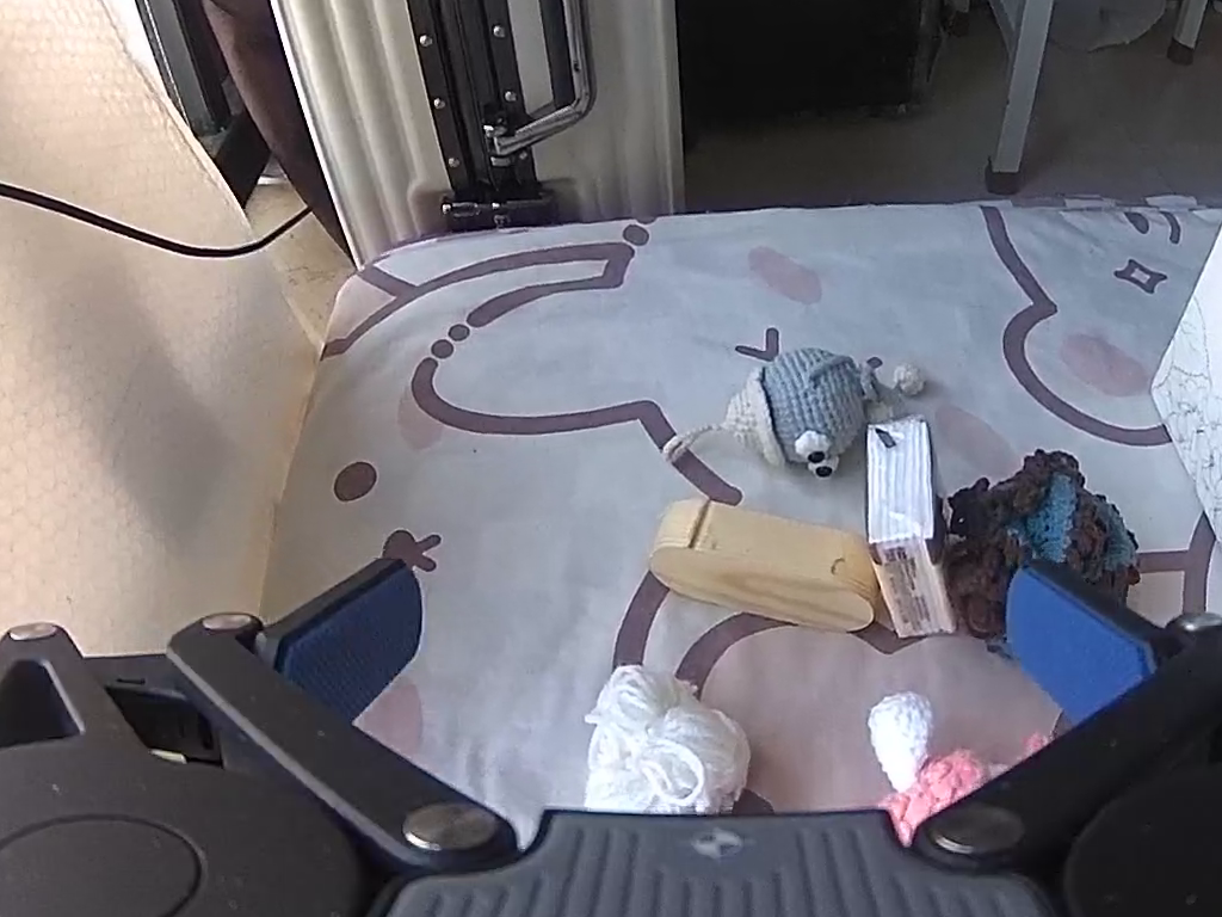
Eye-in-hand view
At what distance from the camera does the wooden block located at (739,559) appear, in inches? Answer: 12.9 in
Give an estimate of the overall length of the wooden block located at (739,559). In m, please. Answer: 0.088 m
